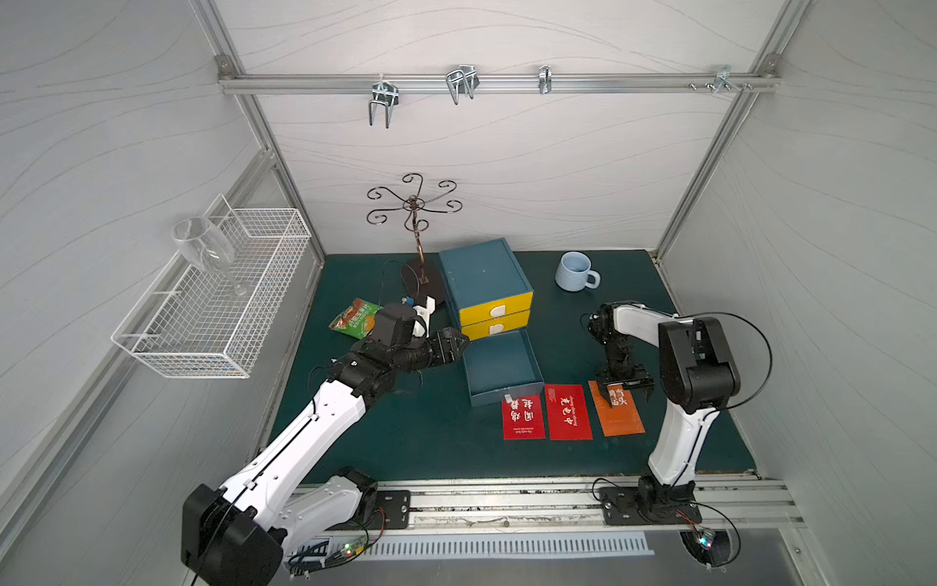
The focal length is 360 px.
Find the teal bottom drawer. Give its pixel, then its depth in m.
(497, 367), 0.958 m
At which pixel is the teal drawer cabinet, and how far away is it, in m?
(489, 292), 0.851 m
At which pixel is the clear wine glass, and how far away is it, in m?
(213, 251), 0.629 m
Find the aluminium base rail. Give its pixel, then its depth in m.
(440, 509), 0.762 m
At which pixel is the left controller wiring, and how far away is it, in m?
(304, 557), 0.698 m
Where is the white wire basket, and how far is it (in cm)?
(221, 320), 68.2 cm
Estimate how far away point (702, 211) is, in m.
1.063
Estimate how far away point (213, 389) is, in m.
0.745
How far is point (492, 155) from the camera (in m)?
0.970
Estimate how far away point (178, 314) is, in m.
0.633
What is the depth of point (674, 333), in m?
0.556
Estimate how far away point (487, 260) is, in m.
0.917
